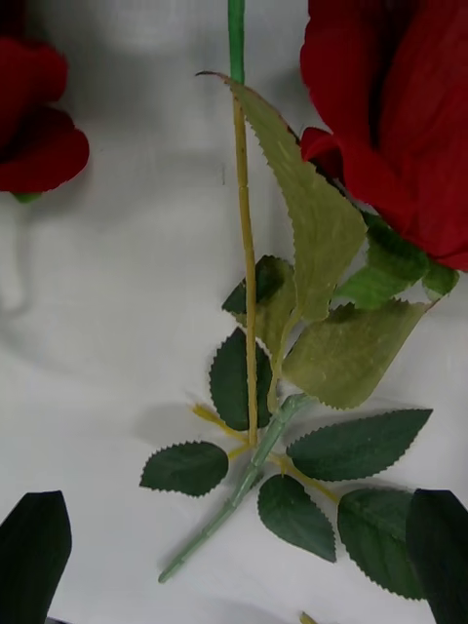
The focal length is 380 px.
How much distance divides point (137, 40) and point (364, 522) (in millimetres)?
201

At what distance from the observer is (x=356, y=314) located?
0.119 metres

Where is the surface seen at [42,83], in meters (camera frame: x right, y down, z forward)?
(-0.057, -0.071, 0.116)

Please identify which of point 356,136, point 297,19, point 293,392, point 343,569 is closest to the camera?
point 356,136

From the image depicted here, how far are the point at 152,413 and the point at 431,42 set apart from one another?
169 millimetres

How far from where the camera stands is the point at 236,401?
0.162 metres

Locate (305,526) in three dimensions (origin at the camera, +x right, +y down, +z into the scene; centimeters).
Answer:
(3.6, 10.0, 17.8)

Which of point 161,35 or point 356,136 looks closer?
point 356,136

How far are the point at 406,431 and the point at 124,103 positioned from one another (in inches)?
6.21

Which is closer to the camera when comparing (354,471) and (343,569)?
(354,471)

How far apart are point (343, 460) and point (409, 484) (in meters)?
0.029

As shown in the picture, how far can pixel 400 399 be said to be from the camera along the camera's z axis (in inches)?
5.64

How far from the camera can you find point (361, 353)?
11.8 centimetres

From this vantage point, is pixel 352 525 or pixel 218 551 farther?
pixel 218 551

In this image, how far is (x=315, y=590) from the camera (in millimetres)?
201

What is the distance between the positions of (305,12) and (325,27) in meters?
0.036

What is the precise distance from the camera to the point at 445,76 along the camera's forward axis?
0.216ft

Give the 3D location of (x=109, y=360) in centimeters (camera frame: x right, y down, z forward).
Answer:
(-5.6, 2.2, 17.9)

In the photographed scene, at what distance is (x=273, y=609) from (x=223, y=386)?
6.11 inches

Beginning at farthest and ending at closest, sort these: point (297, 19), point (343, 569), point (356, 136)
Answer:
1. point (343, 569)
2. point (297, 19)
3. point (356, 136)

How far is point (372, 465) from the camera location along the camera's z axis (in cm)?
15.5

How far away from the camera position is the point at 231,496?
0.624 ft

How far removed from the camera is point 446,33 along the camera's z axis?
0.210 feet
